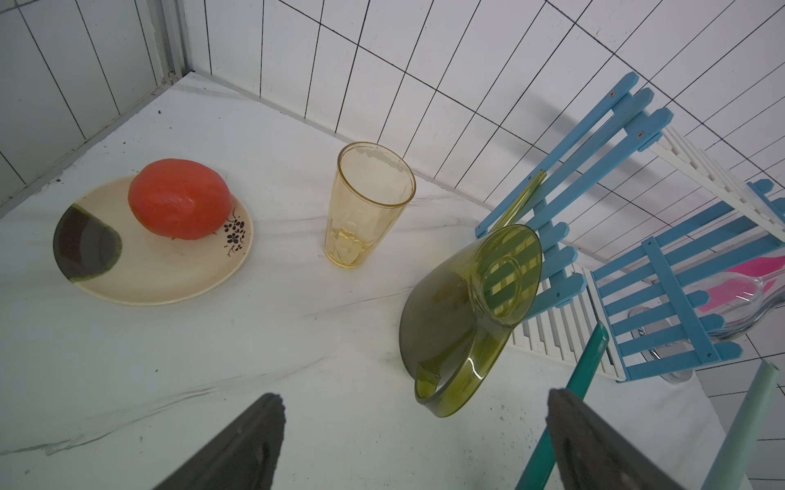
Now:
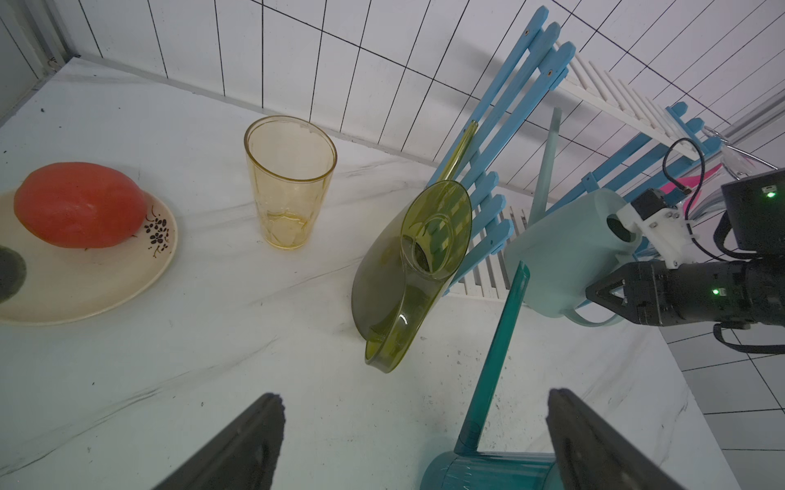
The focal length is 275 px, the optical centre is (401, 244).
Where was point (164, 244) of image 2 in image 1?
[239, 245]
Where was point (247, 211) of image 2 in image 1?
[313, 225]
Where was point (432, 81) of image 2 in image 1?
[498, 128]
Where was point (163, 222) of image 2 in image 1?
[241, 224]
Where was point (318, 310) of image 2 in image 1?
[367, 334]
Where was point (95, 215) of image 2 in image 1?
[193, 209]
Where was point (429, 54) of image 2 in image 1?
[500, 103]
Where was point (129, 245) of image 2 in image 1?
[209, 241]
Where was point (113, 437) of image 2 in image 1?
[166, 428]
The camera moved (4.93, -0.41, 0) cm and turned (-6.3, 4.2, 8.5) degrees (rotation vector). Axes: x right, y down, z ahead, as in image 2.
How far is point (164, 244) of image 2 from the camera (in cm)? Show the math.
In image 1: (239, 245)
Lens distortion: small
Corrected for the turn = (239, 245) rotated by (6.3, -4.2, -8.5) degrees = (210, 241)
Disparity in x = 210 - 164 = 46 px
Pixels from centre = 210 - 401 = -191 px
Depth = (focal length * move right - pixels from centre * move ahead) / disparity = (275 * 4.93 - (-191) * 0) / 46 = (1355.75 - 0) / 46 = 1355.75 / 46 = 29.5 cm
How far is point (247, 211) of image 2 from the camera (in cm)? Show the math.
In image 1: (313, 225)
Lens distortion: small
Corrected for the turn = (313, 225) rotated by (6.3, -4.2, -8.5) degrees = (285, 209)
Disparity in x = 285 - 247 = 38 px
Pixels from centre = 285 - 401 = -116 px
Depth = (focal length * move right - pixels from centre * move ahead) / disparity = (275 * 4.93 - (-116) * 0) / 38 = (1355.75 - 0) / 38 = 1355.75 / 38 = 35.7 cm
